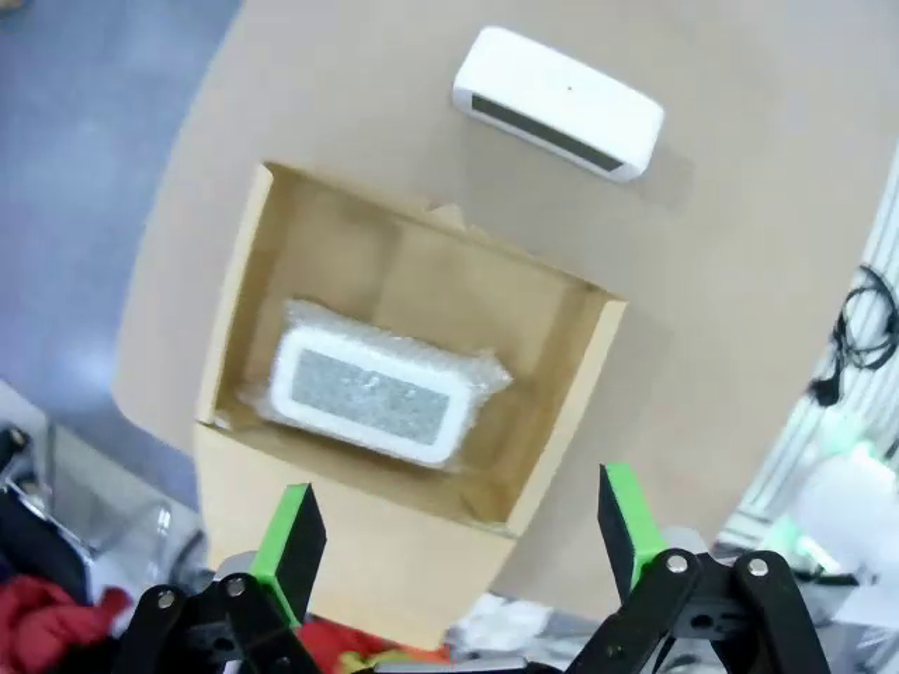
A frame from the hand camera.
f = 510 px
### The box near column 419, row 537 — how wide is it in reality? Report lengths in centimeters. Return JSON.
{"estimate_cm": 24.2}

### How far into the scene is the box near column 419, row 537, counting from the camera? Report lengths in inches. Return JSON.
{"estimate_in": 13.6}

